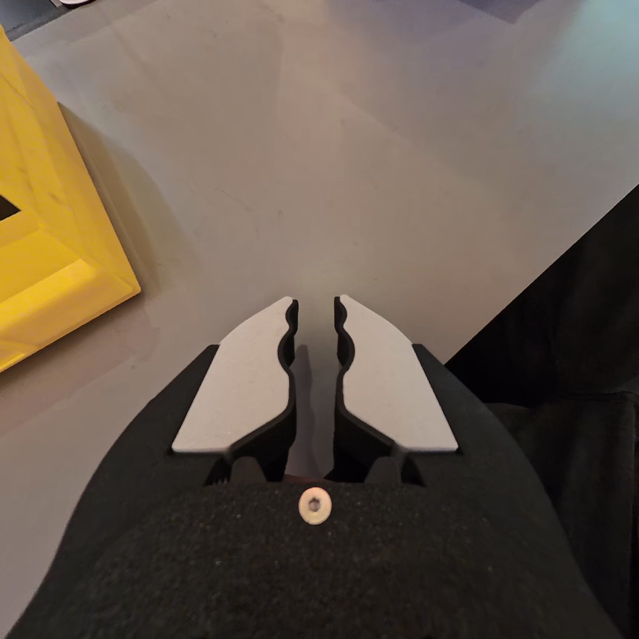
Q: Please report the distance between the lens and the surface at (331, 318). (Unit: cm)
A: That's 17.4 centimetres.
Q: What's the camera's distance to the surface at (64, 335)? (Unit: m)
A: 0.185 metres from the camera.
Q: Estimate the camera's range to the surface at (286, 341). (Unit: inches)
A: It's roughly 3.8 inches from the lens.
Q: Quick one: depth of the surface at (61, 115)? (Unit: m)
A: Roughly 0.254 metres from the viewpoint.
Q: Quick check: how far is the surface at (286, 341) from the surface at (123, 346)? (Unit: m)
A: My estimate is 0.145 metres.
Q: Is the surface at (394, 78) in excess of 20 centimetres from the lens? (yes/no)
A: yes
